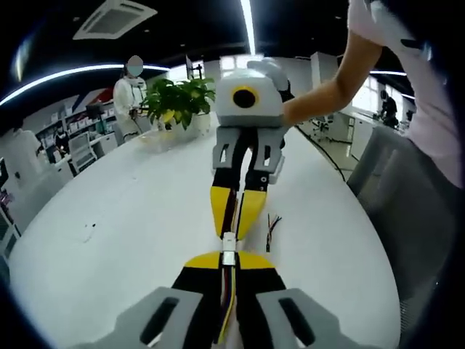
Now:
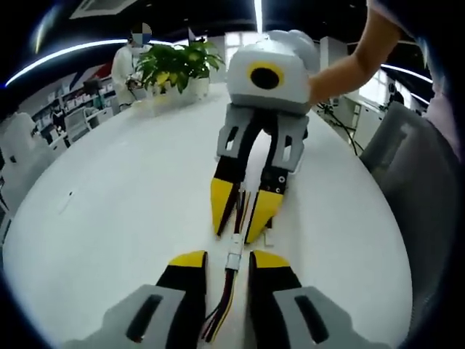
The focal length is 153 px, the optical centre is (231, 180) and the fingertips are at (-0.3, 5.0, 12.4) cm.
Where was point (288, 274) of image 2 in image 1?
[273, 276]
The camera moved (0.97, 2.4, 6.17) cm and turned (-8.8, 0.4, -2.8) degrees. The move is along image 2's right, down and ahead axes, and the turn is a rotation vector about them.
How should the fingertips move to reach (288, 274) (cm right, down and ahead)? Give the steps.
Same point in image 1: (273, 276)
Lens distortion: too large to triangulate
Estimated depth ≈ 7.0 cm
Right of the camera ≈ 3.2 cm
Down from the camera ≈ 5.3 cm
Offset = (right, down, depth) - fingertips = (3.2, 5.3, 7.0) - (-0.3, 5.0, 12.4) = (3.5, 0.3, -5.4) cm
If I closed now, would that point be between the fingertips? no
